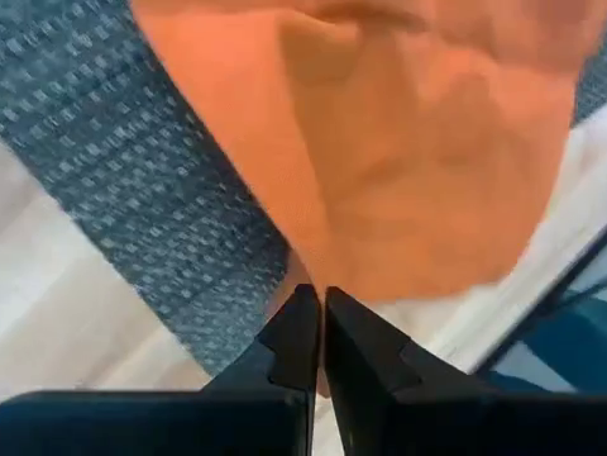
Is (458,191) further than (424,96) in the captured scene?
Yes

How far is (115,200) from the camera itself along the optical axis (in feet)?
0.463

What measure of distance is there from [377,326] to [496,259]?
187 millimetres

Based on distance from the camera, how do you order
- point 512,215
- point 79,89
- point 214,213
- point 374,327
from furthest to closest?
point 512,215 > point 214,213 > point 79,89 > point 374,327

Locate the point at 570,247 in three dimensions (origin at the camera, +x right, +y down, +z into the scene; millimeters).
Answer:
(173, 13, 276)

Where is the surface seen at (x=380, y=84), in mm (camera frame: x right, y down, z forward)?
(31, -59, 171)

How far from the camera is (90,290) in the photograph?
0.487 feet

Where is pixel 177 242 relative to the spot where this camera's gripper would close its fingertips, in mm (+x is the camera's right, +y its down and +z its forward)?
(-52, -14, 47)

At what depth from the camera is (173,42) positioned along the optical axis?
0.432ft

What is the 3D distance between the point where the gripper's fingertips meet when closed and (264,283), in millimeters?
74

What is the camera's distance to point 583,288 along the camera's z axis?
290 mm

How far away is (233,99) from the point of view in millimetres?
147

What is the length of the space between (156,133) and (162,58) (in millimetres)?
25

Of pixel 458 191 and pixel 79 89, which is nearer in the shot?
pixel 79 89

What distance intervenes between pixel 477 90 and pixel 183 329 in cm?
16.7

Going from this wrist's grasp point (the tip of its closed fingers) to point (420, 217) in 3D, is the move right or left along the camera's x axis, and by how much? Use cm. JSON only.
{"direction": "right", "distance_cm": 5.4}

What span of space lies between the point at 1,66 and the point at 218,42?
6.6cm

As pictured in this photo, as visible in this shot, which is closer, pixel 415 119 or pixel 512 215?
pixel 415 119

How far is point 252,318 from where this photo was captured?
18.5 cm

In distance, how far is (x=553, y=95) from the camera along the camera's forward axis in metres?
0.216

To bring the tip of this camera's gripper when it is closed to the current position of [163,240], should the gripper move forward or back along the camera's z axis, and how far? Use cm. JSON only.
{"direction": "forward", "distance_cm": 4.4}

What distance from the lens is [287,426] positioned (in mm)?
34

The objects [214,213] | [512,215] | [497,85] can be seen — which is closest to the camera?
[214,213]

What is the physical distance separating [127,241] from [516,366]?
272 mm

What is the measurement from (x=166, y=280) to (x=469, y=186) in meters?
0.153

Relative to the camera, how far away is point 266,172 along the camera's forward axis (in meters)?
0.162

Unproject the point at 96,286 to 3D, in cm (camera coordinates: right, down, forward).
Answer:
(-7.8, 2.2, 14.9)
